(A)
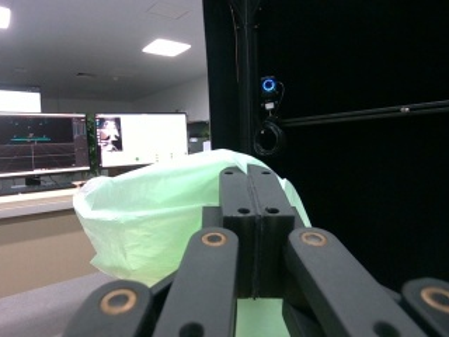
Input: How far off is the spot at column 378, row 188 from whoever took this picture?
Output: 1.21 meters
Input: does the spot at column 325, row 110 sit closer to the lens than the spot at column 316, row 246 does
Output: no
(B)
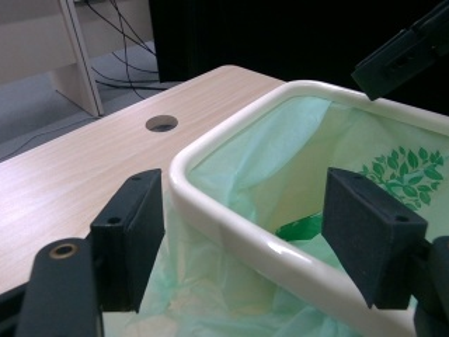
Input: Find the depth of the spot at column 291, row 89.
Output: 0.23 meters
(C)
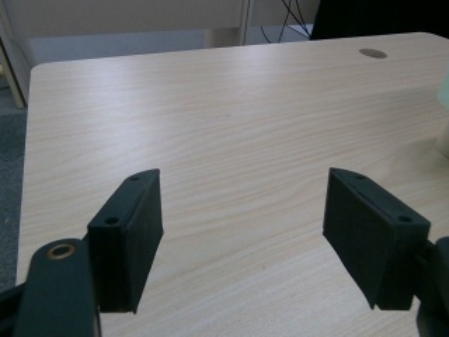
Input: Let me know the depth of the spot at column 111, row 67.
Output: 0.42 meters
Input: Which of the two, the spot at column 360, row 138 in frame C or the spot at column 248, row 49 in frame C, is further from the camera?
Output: the spot at column 248, row 49 in frame C
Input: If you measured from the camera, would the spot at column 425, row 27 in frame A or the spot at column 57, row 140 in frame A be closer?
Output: the spot at column 425, row 27 in frame A
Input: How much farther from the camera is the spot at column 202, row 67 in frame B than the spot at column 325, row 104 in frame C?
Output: 1.18 meters
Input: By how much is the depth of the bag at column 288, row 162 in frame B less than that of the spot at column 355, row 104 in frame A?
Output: 1.05 meters
